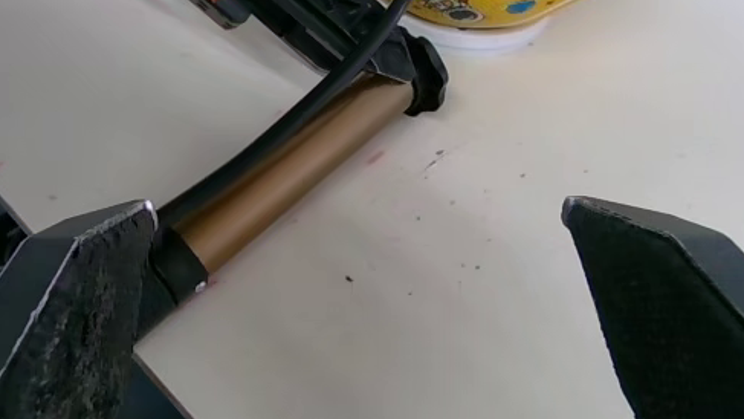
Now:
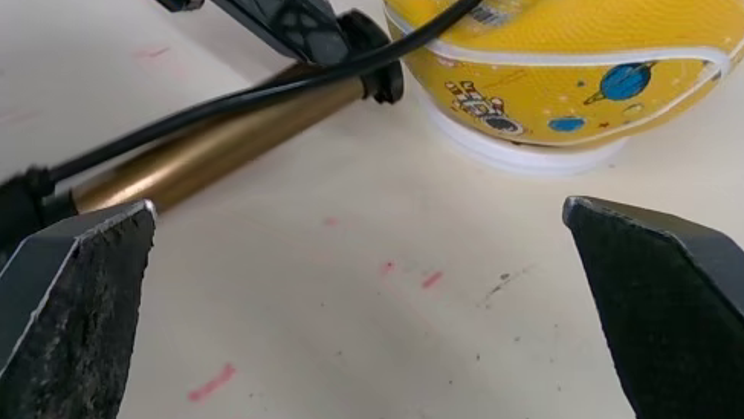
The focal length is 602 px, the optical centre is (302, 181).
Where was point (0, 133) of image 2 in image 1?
out of view
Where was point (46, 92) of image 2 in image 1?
out of view
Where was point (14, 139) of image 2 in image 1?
out of view
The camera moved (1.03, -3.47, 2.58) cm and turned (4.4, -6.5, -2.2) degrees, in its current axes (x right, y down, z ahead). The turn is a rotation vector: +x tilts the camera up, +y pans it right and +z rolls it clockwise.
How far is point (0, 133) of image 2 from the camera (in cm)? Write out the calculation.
In image 1: out of view, so can't triangulate
Estimated depth ≈ 31.7 cm
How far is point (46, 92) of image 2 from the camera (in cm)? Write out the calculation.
In image 1: out of view, so can't triangulate
Estimated depth ≈ 34.0 cm
